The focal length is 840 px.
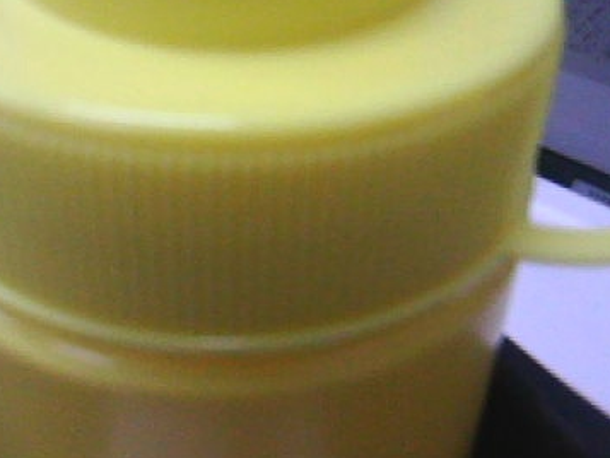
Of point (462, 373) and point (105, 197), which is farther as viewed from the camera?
point (462, 373)

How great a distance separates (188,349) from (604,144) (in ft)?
1.03

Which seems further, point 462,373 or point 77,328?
point 462,373

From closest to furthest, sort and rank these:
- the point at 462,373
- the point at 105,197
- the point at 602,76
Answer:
the point at 105,197 → the point at 462,373 → the point at 602,76

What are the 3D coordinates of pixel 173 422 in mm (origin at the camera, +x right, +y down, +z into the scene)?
(-10, 15, 67)

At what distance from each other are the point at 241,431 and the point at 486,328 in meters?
0.03

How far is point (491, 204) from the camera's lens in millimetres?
68

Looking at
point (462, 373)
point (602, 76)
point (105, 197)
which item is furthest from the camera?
point (602, 76)

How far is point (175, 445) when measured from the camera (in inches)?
2.67

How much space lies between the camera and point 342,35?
0.201 feet

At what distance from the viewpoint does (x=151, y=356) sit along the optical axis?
0.06 m

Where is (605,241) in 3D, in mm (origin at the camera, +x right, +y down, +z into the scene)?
(34, 1, 100)

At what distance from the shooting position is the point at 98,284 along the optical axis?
0.06 m

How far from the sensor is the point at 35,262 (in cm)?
6.1

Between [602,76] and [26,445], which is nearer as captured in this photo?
[26,445]

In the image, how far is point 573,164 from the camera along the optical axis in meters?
0.36

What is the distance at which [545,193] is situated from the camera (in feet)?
1.14

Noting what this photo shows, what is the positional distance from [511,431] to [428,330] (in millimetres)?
28

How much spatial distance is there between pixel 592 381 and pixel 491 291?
215 mm

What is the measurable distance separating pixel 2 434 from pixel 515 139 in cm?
5.2

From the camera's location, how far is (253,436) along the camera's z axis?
0.223ft

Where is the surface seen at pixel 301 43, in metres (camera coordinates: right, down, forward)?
(0.000, -0.013, 0.060)

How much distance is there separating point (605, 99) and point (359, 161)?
0.996 ft
